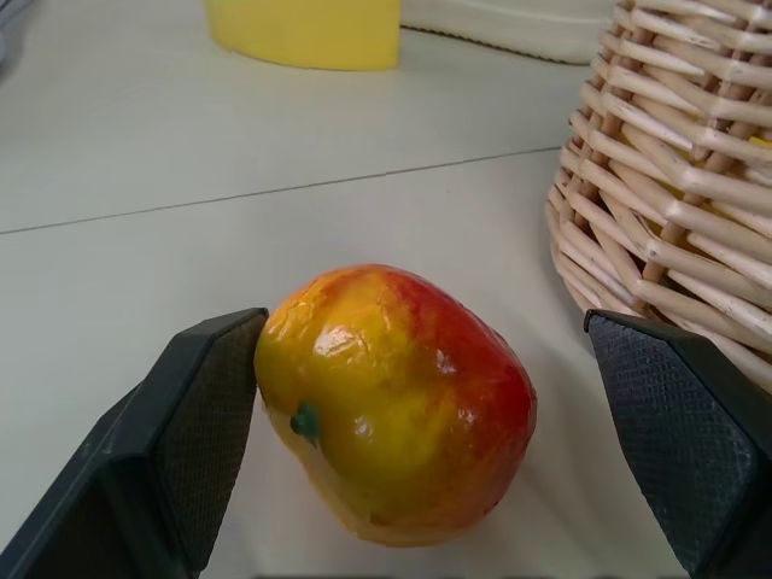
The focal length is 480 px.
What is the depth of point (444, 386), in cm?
7.9
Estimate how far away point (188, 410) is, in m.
0.068
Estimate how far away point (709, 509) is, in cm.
6.4
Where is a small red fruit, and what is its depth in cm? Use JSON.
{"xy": [392, 404], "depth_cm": 7.5}
